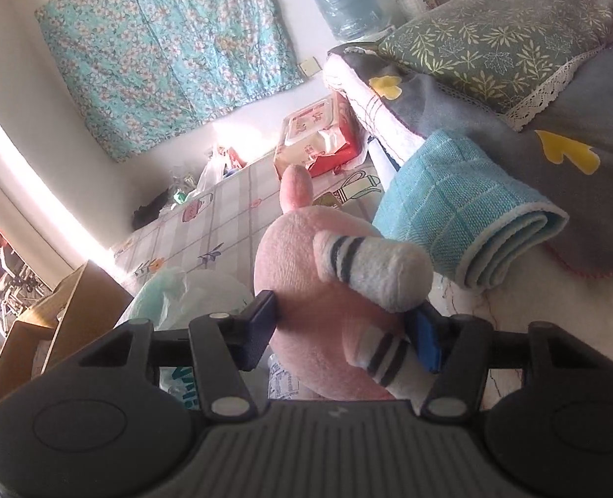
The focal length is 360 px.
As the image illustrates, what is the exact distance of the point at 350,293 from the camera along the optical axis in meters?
0.122

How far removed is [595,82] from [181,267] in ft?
1.960

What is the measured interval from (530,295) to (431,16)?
0.430m

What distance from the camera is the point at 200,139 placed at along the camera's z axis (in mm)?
1943

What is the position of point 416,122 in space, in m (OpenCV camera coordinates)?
(0.102, -0.117, 0.318)

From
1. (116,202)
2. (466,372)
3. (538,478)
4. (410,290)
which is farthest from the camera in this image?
(116,202)

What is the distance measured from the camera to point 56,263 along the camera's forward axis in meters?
1.622

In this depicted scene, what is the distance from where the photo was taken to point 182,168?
2034mm

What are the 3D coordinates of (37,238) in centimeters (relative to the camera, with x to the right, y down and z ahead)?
(-140.3, -1.0, 154.1)

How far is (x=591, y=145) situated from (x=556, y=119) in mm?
61

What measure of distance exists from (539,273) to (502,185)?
0.060m

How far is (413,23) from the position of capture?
43.3cm

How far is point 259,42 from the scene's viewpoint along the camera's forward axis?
163.1cm

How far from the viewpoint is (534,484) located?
0.037 m

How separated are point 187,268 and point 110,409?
1.625 ft

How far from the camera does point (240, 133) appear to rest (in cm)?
194.8

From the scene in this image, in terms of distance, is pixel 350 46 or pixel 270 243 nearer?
pixel 270 243

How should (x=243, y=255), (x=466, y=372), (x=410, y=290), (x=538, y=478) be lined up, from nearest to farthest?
(x=538, y=478) < (x=466, y=372) < (x=410, y=290) < (x=243, y=255)

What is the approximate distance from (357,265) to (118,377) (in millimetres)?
76

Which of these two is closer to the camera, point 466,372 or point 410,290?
point 466,372

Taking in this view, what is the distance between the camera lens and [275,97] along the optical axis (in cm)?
183.6

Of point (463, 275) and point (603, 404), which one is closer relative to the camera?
point (603, 404)

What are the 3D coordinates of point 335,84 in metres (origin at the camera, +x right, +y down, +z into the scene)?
(0.045, -0.268, 0.560)
